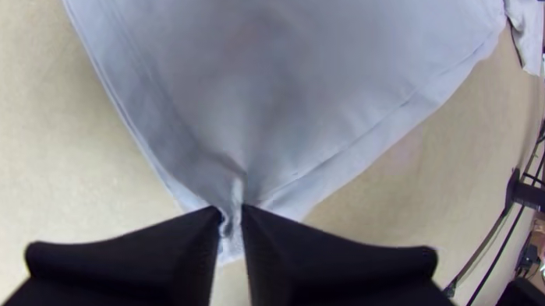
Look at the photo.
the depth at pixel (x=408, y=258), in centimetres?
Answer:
Approximately 4.4 cm.
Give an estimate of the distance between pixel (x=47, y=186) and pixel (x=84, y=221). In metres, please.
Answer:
Approximately 0.026 m.
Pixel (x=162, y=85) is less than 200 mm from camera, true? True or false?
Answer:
True.
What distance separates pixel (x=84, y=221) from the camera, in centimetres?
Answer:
Approximately 10.3 cm.
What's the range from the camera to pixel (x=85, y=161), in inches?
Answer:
Approximately 3.9 in.
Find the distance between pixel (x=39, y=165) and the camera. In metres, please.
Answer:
Approximately 0.091 m.
